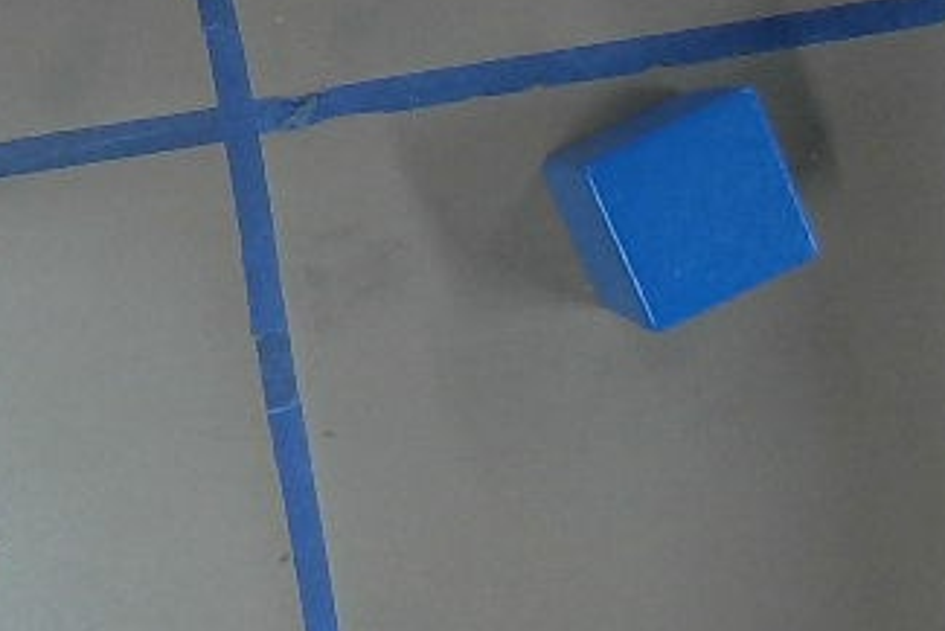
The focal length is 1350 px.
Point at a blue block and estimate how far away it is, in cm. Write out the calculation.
Position in the image: (681, 213)
Endpoints: (582, 253), (784, 164)
Size in the image = √((784 - 582)² + (253 - 164)²) = 221 px
True size ≈ 5.9 cm
Depth = focal length × true size / size in the image = 1350 × 5.9 / 221 = 36.0 cm
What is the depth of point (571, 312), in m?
0.40
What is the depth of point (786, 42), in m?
0.39
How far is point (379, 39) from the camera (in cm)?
38.4
